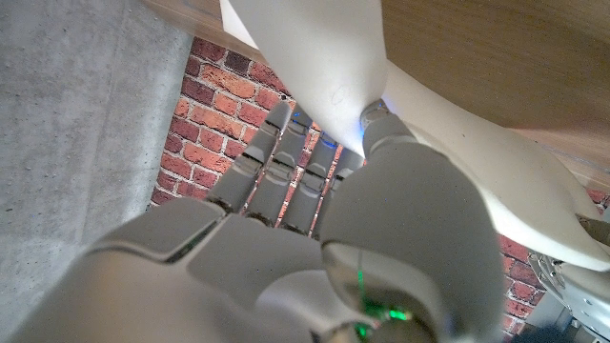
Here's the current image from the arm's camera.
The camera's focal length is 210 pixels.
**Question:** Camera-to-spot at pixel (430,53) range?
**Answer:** Approximately 31.1 cm.

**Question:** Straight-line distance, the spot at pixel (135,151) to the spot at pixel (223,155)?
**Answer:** Approximately 31.6 cm.

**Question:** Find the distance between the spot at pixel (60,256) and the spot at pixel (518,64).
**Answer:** Approximately 114.3 cm.

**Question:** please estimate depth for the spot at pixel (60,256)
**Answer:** Approximately 64.9 cm.

